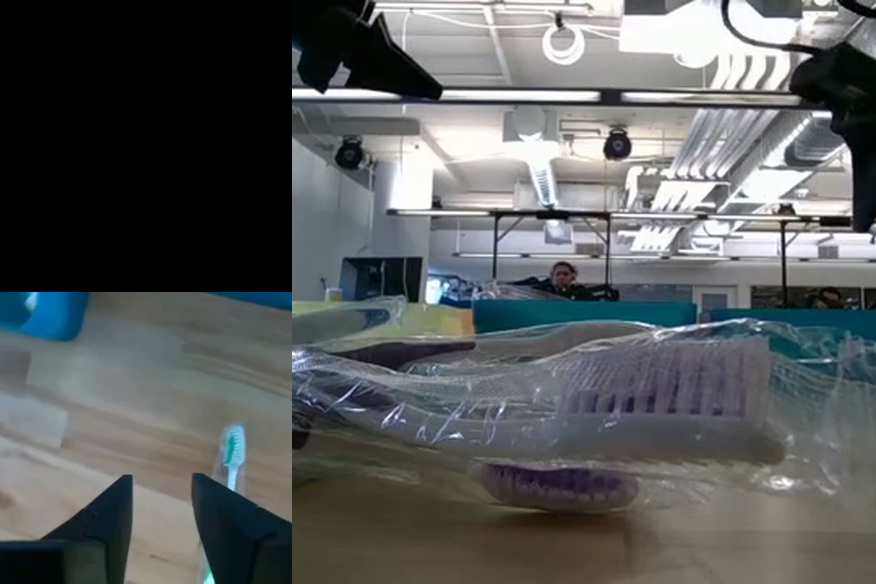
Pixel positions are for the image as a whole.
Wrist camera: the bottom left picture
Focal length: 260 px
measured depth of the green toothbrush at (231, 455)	7.9 inches
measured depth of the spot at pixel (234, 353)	7.7 inches
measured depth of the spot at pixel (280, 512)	7.7 inches
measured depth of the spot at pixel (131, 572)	9.1 inches
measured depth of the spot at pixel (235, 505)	3.0 inches
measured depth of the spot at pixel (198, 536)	8.4 inches
